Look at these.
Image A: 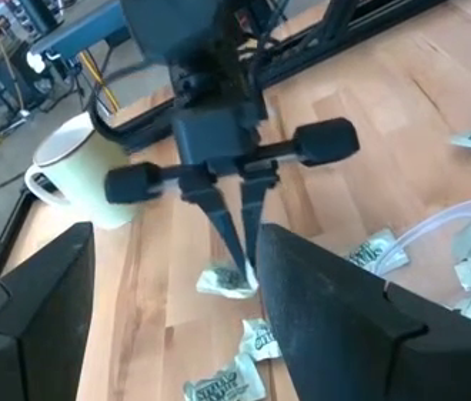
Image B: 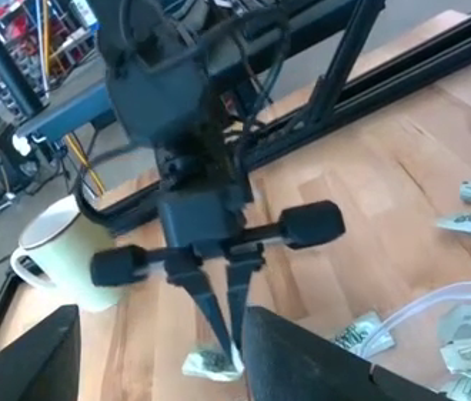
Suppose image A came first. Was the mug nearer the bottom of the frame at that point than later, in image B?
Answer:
no
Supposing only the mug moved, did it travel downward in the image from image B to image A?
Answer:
no
